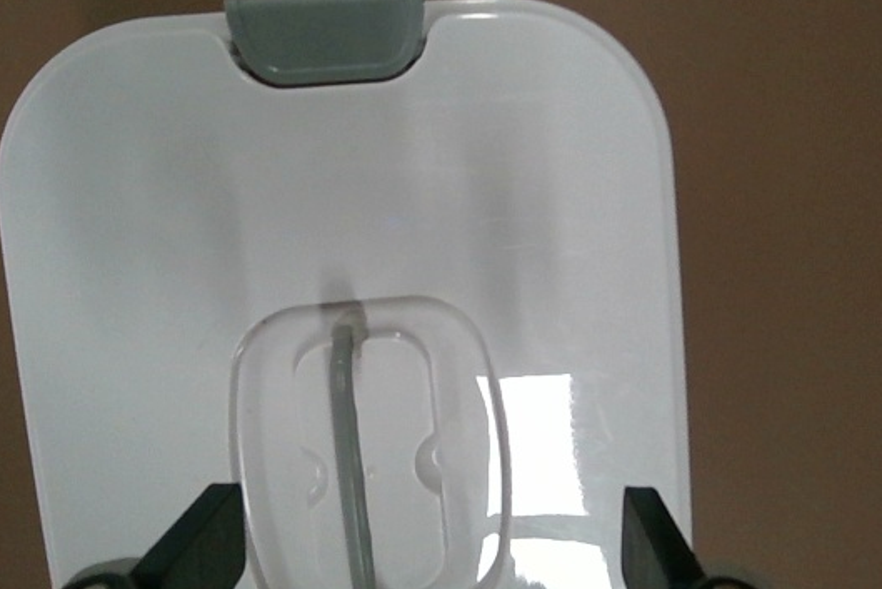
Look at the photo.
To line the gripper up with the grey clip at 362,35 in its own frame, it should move 1in left and 5in up.
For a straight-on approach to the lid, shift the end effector 1in left and 2in up.
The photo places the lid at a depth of 9in.
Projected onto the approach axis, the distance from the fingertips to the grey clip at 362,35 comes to 2in.
